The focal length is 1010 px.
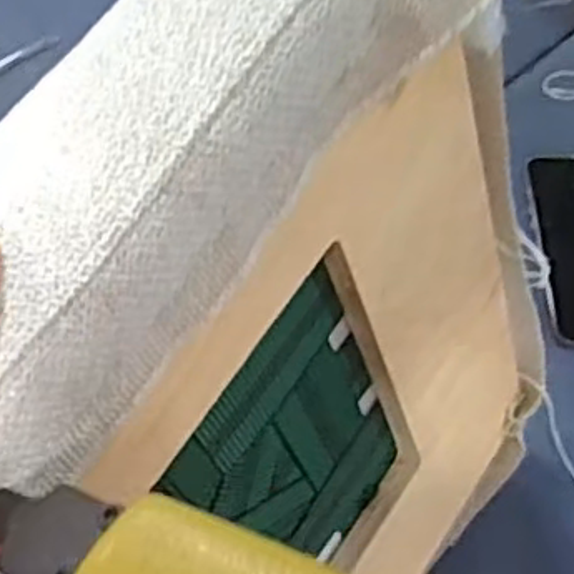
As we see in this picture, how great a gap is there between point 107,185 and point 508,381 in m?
0.40

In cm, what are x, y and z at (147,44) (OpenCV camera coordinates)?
(-4.4, -7.7, 32.3)

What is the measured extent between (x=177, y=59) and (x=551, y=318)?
0.49m

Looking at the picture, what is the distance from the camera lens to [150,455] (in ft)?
1.16

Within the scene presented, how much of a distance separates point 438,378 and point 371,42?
0.23 metres

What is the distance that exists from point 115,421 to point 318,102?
0.423 ft

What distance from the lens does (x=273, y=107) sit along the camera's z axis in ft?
1.07

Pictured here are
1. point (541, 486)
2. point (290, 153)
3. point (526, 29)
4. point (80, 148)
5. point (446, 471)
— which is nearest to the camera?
point (80, 148)

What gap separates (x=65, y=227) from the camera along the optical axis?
293 millimetres

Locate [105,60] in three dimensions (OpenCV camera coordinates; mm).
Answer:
(-58, -72, 325)

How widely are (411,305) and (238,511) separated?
0.412 feet

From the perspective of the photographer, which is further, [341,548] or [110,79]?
[341,548]

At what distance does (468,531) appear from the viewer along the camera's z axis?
665mm

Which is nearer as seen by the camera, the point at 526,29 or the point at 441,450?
the point at 441,450

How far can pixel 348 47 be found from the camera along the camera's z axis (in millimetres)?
351

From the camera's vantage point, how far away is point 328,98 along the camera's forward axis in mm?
357

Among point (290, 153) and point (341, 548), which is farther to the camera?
point (341, 548)

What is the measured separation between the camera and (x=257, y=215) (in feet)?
1.13

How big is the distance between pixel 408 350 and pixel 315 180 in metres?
0.15

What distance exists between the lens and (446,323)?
520mm

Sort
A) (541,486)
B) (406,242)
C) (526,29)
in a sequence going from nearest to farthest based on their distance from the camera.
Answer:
1. (406,242)
2. (541,486)
3. (526,29)

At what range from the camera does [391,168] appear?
41.4cm

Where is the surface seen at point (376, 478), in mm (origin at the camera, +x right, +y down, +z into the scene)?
(50, 106, 555)
